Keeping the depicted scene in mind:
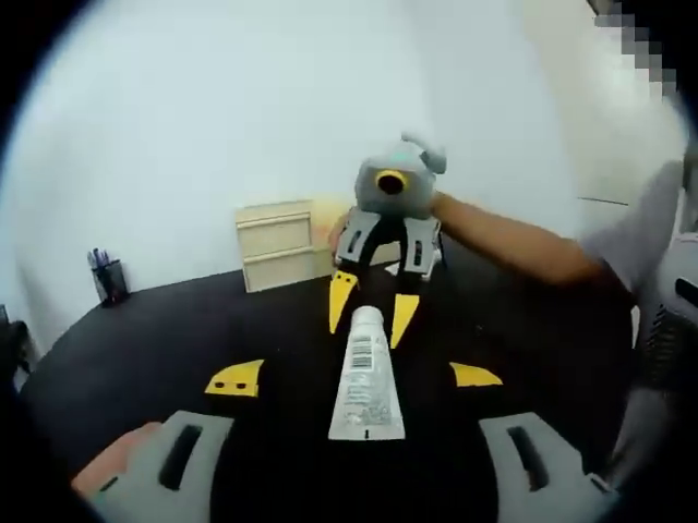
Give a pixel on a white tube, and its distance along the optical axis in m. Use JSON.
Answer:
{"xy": [365, 376], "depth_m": 0.124}

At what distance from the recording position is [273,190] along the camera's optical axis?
1.806 ft

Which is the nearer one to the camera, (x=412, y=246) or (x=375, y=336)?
(x=375, y=336)

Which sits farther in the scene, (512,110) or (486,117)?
(486,117)

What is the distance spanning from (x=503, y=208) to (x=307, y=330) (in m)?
0.677

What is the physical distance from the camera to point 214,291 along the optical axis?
390mm

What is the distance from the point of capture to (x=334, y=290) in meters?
0.203

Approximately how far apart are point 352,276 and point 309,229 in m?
0.223

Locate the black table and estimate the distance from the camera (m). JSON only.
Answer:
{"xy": [164, 327], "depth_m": 0.241}

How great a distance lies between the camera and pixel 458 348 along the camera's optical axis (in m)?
0.183

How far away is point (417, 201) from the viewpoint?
0.647 ft

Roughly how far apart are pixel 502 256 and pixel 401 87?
0.735m

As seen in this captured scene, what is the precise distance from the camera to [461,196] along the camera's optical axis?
0.727 meters

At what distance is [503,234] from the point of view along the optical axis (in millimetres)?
253

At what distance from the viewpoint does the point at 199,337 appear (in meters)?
0.225

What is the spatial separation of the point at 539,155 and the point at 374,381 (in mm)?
709

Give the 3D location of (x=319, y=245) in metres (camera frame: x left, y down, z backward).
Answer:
(0.064, -0.030, -0.420)

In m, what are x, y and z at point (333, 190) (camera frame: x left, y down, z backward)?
(0.058, -0.203, -0.629)

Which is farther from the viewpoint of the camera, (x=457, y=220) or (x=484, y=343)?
(x=457, y=220)
